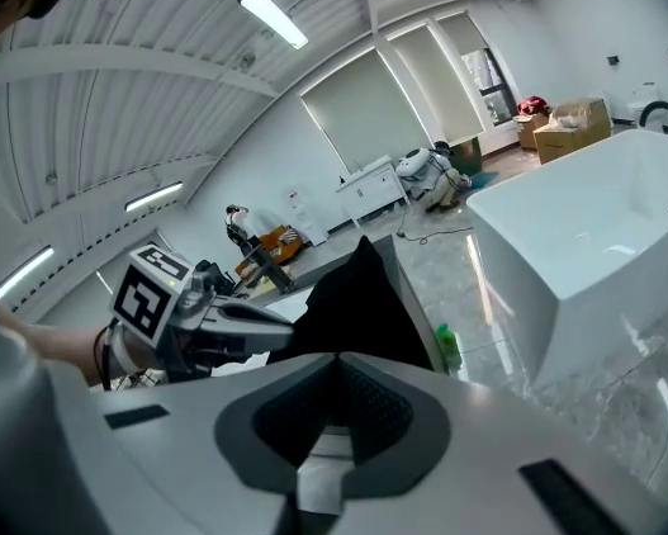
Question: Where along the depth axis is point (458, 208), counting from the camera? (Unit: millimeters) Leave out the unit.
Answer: 1906

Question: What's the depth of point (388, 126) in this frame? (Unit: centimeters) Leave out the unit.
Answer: 272.4

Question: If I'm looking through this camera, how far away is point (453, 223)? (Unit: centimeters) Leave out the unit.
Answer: 174.6

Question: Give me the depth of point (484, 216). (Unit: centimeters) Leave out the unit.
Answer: 63.7

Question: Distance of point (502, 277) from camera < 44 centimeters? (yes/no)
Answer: no

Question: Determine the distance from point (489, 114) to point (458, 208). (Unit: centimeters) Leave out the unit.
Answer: 230.9

